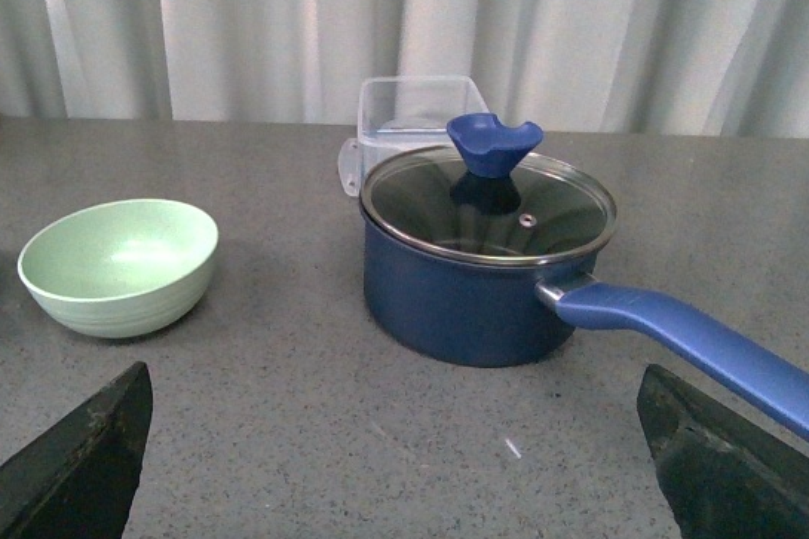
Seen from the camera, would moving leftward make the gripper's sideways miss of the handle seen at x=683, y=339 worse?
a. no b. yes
b.
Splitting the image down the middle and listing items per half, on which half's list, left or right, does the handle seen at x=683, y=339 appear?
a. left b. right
b.
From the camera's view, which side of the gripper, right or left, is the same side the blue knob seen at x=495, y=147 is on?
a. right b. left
a.
